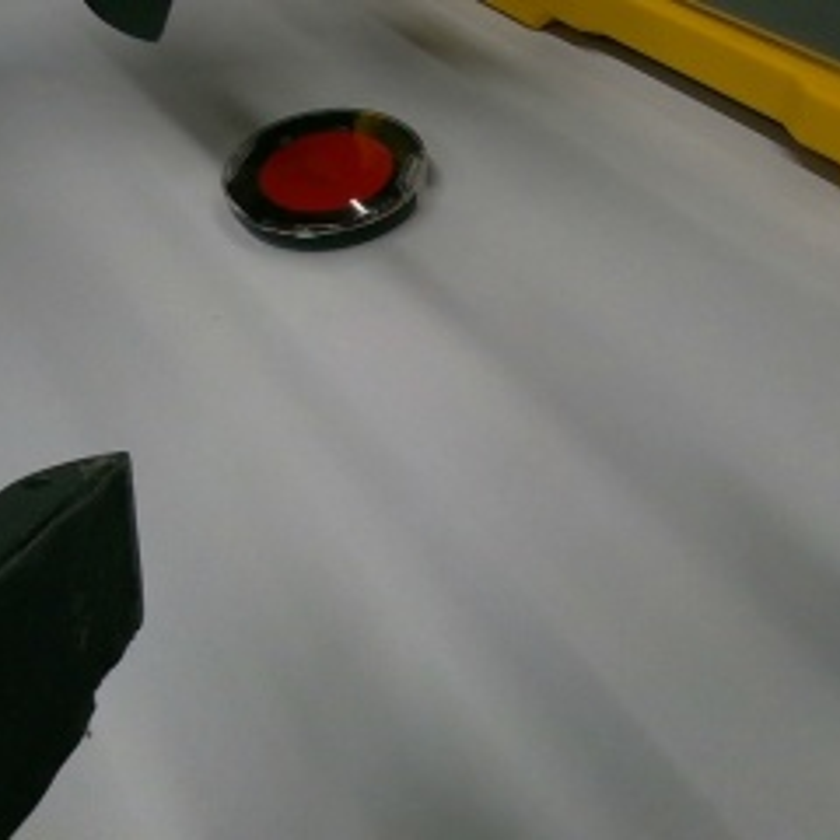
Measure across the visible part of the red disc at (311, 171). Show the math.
Real size ≈ 4.1 cm
Edges: (260, 171), (393, 171)
Size in pixels = 393 − 260 = 133 px
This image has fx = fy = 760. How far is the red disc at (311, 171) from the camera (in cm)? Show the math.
Depth = focal length × real size ÷ size in pixels = 760 × 4.1 ÷ 133 = 23.4 cm
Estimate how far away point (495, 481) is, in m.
0.167
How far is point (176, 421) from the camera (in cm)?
18.3
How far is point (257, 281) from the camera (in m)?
0.212
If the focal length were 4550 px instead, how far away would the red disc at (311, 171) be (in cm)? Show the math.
Depth = focal length × real size ÷ size in pixels = 4550 × 4.1 ÷ 133 = 140.3 cm
